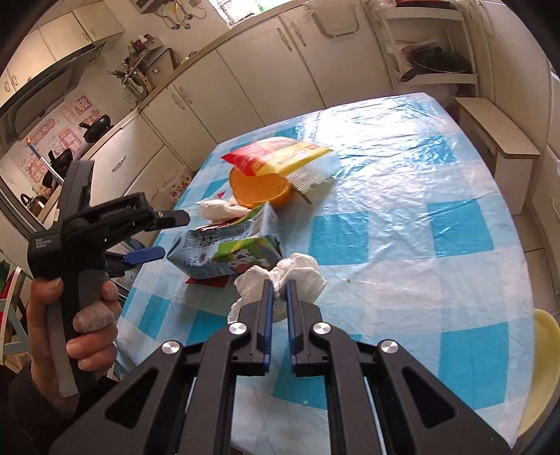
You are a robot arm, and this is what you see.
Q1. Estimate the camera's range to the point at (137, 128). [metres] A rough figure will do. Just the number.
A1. 1.09

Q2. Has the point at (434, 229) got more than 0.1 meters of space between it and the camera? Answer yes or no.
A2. yes

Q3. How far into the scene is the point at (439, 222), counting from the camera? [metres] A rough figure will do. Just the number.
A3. 0.14

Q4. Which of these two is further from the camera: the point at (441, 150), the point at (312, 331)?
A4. point at (441, 150)

